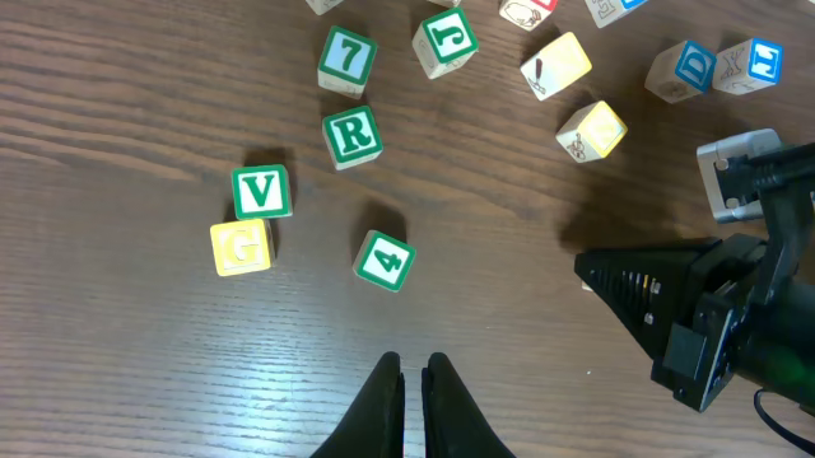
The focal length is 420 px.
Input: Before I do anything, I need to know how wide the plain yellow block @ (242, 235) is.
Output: Approximately 3.1cm.
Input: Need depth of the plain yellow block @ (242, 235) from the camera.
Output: Approximately 24.1cm.
